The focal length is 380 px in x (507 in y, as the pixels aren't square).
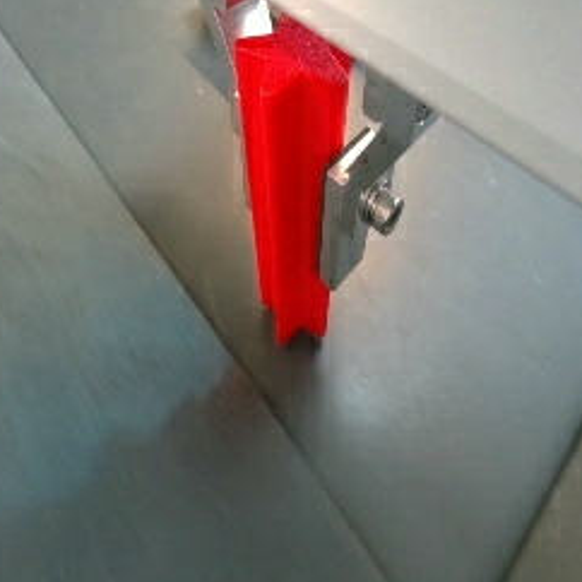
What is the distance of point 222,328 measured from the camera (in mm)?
188

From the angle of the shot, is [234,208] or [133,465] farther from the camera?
[234,208]

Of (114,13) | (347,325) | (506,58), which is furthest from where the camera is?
(114,13)

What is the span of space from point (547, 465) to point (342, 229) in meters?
0.122

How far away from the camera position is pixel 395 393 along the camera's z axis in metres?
0.175

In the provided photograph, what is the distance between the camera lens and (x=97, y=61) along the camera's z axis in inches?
10.77

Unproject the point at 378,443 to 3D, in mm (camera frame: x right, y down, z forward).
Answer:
(39, 51, 166)

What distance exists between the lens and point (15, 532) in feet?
0.264

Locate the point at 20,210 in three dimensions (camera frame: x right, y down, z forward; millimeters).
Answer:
(-111, -25, 150)

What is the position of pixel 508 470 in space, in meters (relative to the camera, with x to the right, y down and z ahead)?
(0.094, 0.058, 0.161)

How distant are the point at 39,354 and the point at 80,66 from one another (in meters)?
0.225

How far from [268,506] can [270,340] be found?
0.229 feet

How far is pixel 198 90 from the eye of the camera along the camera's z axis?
0.855 ft

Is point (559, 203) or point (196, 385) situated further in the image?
point (559, 203)

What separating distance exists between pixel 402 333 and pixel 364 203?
8.0 centimetres

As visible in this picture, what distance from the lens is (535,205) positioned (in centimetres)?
22.1

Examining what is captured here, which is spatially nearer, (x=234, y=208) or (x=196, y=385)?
(x=196, y=385)

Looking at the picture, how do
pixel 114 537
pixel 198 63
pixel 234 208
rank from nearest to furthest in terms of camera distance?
pixel 114 537 < pixel 234 208 < pixel 198 63

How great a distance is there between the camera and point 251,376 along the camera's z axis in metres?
0.178

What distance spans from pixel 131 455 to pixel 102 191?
0.130 m

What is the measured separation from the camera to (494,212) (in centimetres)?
21.8

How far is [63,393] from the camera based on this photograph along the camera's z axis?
109 millimetres

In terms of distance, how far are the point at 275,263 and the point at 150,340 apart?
5.3 cm
